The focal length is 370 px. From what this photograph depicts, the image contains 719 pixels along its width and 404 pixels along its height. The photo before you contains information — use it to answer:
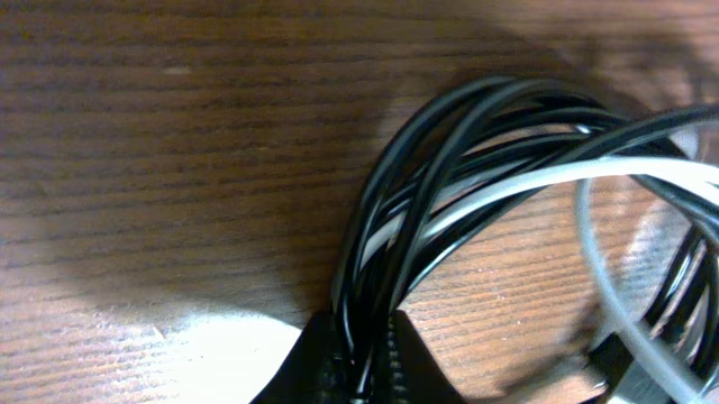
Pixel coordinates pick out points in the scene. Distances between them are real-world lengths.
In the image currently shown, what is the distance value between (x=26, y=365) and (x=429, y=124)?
10.2 centimetres

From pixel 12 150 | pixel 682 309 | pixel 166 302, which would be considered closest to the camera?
pixel 12 150

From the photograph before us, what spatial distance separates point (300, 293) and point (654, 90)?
10.2 cm

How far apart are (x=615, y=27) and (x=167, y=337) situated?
12.5cm

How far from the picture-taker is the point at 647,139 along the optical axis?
0.081m

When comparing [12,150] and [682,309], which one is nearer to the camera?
[12,150]

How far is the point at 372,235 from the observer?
3.10 inches

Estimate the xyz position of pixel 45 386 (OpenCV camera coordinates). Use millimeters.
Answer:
(-73, 42, 83)

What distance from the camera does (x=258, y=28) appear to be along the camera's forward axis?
0.206 ft

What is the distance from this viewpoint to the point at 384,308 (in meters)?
0.081

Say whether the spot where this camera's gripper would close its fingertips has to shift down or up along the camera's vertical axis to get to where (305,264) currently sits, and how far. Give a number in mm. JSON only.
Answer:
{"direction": "up", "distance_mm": 19}

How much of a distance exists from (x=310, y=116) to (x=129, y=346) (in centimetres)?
6.8

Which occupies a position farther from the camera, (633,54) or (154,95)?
(633,54)

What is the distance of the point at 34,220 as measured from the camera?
67 millimetres

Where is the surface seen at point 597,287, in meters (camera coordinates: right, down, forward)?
(0.079, 0.029, 0.121)

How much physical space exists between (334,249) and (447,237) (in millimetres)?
26

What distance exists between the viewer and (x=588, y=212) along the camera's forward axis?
10.1 cm

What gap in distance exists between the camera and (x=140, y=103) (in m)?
0.063

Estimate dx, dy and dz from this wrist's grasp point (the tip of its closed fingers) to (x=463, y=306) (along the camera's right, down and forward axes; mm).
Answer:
(31, -3, 13)

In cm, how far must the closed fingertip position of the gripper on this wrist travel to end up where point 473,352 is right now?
4.7

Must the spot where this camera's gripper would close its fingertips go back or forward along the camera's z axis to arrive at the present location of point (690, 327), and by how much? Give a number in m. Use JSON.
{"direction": "forward", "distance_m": 0.020}

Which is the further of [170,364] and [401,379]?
[170,364]

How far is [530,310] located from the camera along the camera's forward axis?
0.118 meters

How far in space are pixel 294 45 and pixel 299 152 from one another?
0.066 ft

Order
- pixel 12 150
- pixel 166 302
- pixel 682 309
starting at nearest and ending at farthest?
pixel 12 150
pixel 166 302
pixel 682 309

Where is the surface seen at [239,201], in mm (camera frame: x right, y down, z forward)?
(-25, 0, 76)

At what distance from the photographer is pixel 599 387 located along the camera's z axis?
14.7 centimetres
